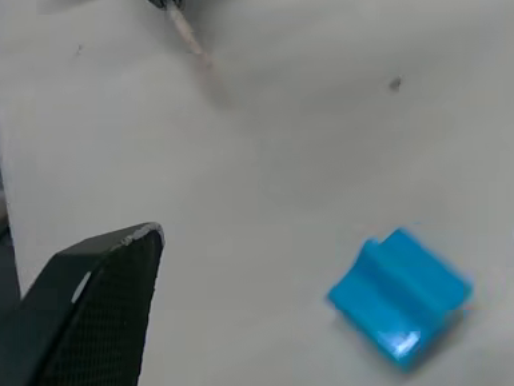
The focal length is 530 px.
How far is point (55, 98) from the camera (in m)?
0.236
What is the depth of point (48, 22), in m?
0.267
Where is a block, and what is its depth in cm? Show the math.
Position in the image: (402, 297)
Opposite edges: (355, 259), (442, 332)
Apparent size = √((442 − 355)² + (332 − 259)²) = 114 px
True size ≈ 3.2 cm
Distance from the camera = focal length × true size ÷ apparent size = 530 × 3.2 ÷ 114 = 14.9 cm
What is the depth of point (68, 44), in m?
0.255
